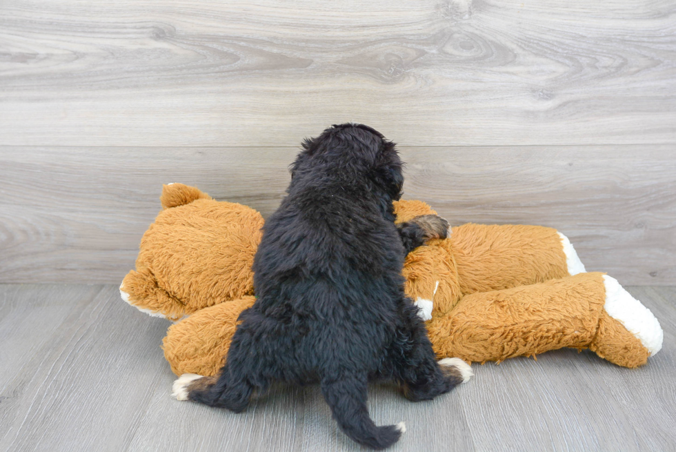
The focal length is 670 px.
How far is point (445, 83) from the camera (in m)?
0.856
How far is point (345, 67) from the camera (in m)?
0.854
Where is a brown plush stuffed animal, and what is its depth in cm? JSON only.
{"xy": [439, 274], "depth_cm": 76.9}
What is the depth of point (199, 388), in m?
0.712
